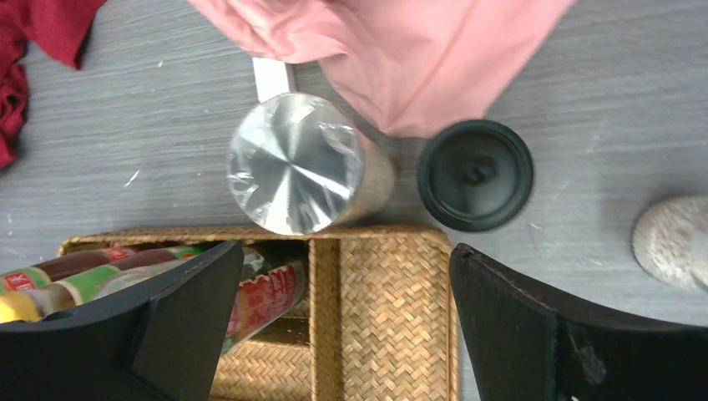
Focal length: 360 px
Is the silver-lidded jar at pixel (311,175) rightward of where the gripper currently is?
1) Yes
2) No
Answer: 2) No
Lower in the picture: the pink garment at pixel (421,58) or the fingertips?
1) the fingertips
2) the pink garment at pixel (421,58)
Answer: 1) the fingertips
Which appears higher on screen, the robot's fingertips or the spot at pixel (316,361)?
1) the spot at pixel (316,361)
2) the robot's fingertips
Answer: 2) the robot's fingertips
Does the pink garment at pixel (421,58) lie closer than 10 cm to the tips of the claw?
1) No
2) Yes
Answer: 1) No
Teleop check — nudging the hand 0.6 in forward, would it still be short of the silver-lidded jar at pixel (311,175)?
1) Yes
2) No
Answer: 1) Yes
